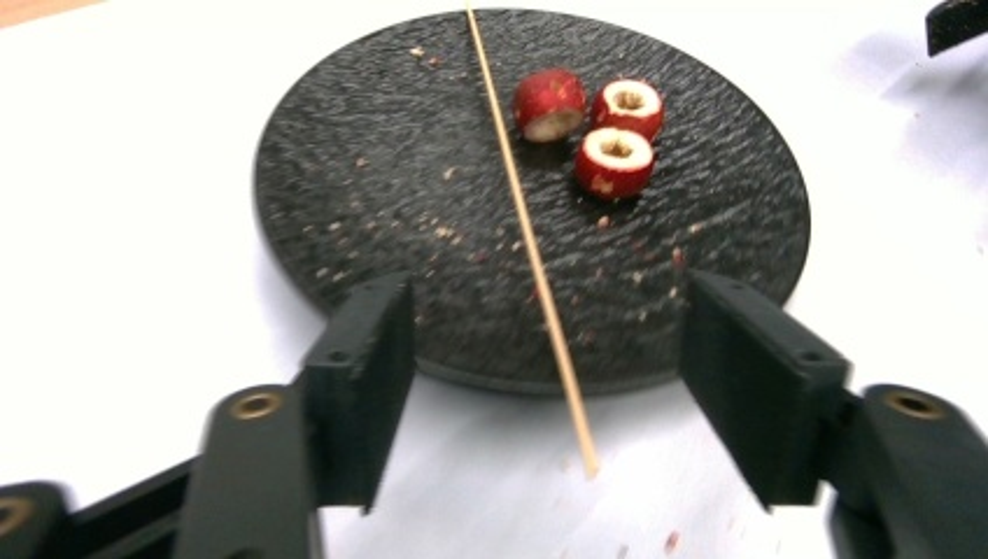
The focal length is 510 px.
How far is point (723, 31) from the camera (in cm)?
30.6
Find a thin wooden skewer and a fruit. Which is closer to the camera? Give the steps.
Thin wooden skewer: at (565, 362), depth ≈ 14.5 cm
Fruit: at (551, 96), depth ≈ 19.7 cm
Comparison: 14.5 < 19.7
Closer to the camera: thin wooden skewer
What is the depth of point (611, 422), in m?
0.16
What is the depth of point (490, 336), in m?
0.15
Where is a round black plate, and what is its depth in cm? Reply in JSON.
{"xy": [385, 194], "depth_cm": 18.9}
